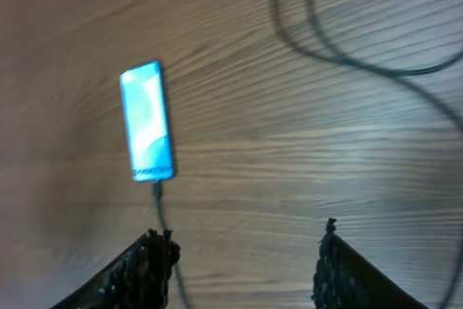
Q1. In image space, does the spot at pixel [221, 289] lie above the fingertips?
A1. No.

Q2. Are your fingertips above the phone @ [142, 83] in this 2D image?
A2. No.

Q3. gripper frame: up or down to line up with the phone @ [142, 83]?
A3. Down.

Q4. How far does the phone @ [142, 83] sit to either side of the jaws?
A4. Left 14.6 centimetres.

